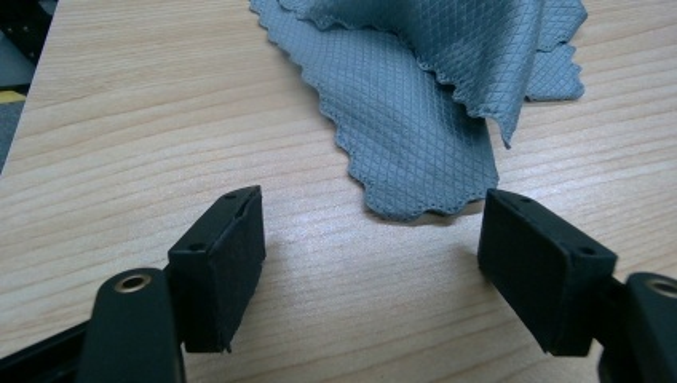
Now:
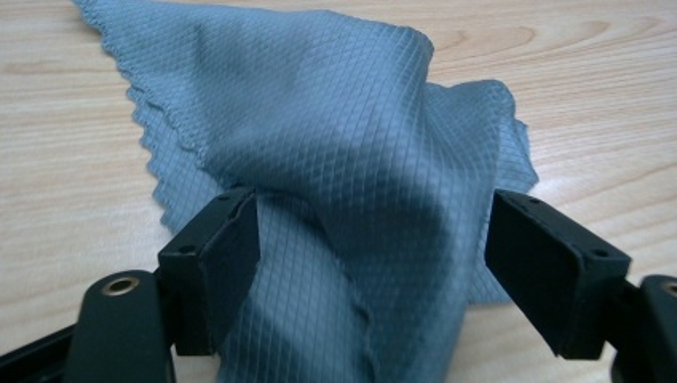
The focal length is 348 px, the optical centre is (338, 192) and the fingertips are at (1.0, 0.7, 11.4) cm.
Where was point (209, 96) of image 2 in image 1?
out of view
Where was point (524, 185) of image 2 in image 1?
[574, 20]
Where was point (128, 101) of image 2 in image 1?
out of view
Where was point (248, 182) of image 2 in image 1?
[344, 20]
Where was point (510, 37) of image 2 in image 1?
out of view
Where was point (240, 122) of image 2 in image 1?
out of view
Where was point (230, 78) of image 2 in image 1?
out of view
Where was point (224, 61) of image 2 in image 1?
out of view
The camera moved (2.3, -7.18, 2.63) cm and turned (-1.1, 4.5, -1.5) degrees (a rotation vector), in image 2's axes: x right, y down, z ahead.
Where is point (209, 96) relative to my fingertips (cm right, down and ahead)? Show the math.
Match in image 1: out of view, so can't triangulate
Estimated depth: about 14.0 cm
Right of the camera = (x - centre x) * depth / focal length = (209 - 338) * 14.0 / 348 = -5.2 cm
Down from the camera = (y - centre y) * depth / focal length = (96 - 192) * 14.0 / 348 = -3.9 cm
Offset = (right, down, depth) - fingertips = (-5.2, -3.9, 14.0) - (1.0, 0.7, 11.4) = (-6.2, -4.6, 2.6) cm
If I closed now, would that point be between the fingertips? no
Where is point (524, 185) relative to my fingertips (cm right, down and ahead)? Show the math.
Match in image 1: (574, 20)
Lens distortion: small
Without the rotation = (574, 20) rotated by (1.1, -4.5, 1.5) degrees = (542, 26)
Shift in y = 26 - 185 = -159 px
Pixels from centre = 26 - 192 = -166 px
Depth = (focal length * move down - pixels from centre * move ahead) / shift = (348 * (-7.18) - (-166) * 2.63) / (-159) = (-2498.64 - (-436.58)) / (-159) = -2062.06 / (-159) = 13.0 cm
Right of the camera = (x - centre x) * depth / focal length = (524 - 338) * 13.0 / 348 = 6.9 cm
Down from the camera = (y - centre y) * depth / focal length = (185 - 192) * 13.0 / 348 = -0.3 cm
Offset = (right, down, depth) - fingertips = (6.9, -0.3, 13.0) - (1.0, 0.7, 11.4) = (5.9, -1.0, 1.6) cm
If I closed now, would that point be between the fingertips? no
